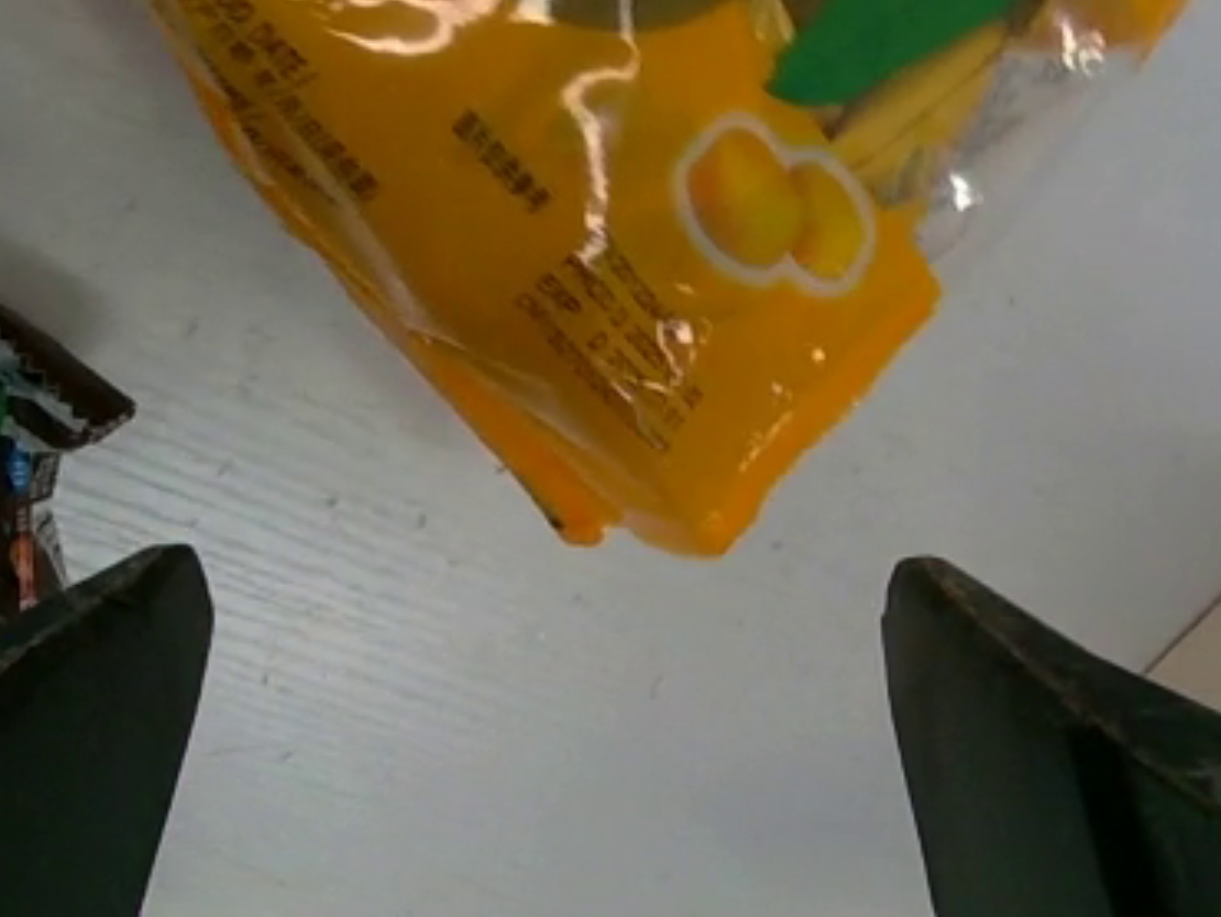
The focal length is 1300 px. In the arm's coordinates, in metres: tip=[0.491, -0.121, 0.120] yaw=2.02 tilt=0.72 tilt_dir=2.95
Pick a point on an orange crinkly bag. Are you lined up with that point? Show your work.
Orange crinkly bag: pixel (678, 61)
Spot straight below the gripper: (300, 369)
Error right in the picture ≈ 0.030 m
Error up in the picture ≈ 0.056 m
Picture right, in the arm's axes = (cos(yaw), sin(yaw)) = (cos(2.02), sin(2.02)) = (-0.434, 0.901)
Picture up, in the arm's axes = (-sin(yaw), cos(yaw)) = (-0.901, -0.434)
Move = error right × picture right + error up × picture up = 0.030 × (-0.434, 0.901) + 0.056 × (-0.901, -0.434) = (-0.063, 0.003) m
Goal = tip + move = (0.491, -0.121) + (-0.063, 0.003) = (0.428, -0.118) m
Distance to move = √((-0.063)² + 0.003²) = 0.063 m
Lined up (within 0.02 m)? 0.063 ≥ 0.02, so no
